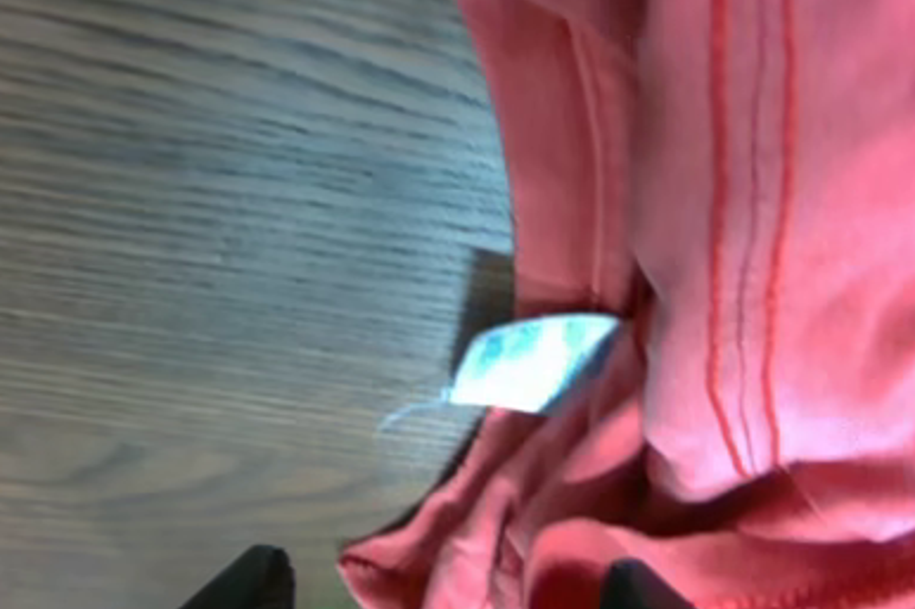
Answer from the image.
Carrying the small white tag seen at <529, 356> to the fabric seen at <852, 86> means a horizontal move to the right in the frame.
Pushing the small white tag seen at <529, 356> to the fabric seen at <852, 86> moves it, in depth from the camera, closer
best vertical move in the frame to get closer to the fabric seen at <852, 86>: up
Vertical direction of the fabric seen at <852, 86> from the small white tag seen at <529, 356> in the frame: up
